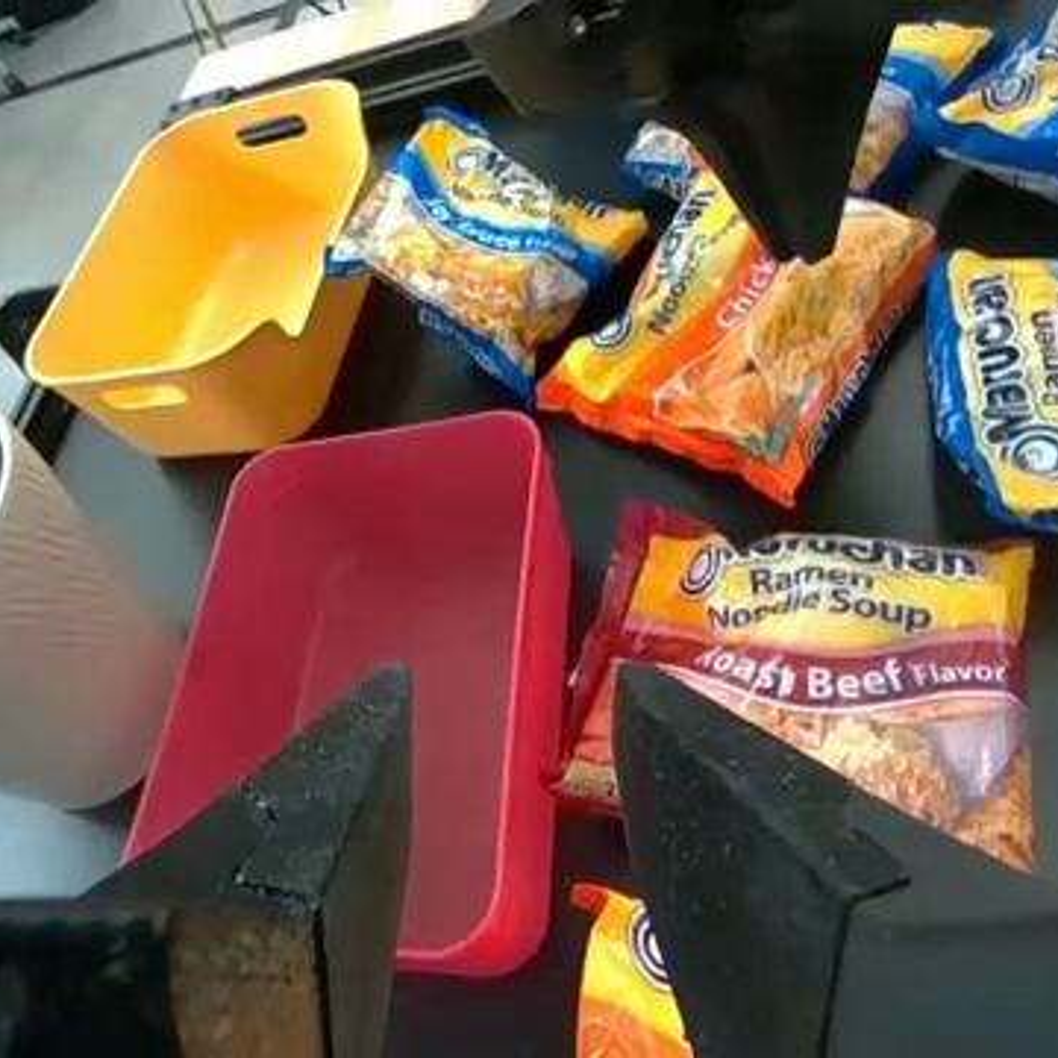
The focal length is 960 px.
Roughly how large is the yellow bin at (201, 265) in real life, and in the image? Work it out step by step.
Physical span ≈ 22.1 cm
Opposite edges: (135, 444), (345, 84)
Span in pixels = √((345 - 135)² + (444 - 84)²) = 417 px
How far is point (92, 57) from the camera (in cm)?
333.3
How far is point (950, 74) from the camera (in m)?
0.40
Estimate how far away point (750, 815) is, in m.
0.07
